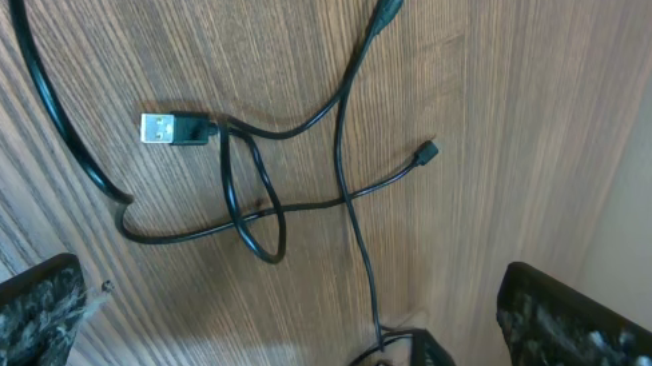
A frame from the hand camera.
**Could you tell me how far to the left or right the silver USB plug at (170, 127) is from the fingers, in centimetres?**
Left: 5.4 cm

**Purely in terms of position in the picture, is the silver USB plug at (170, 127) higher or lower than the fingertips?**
Higher

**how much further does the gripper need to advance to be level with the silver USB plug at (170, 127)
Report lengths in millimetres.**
97 mm

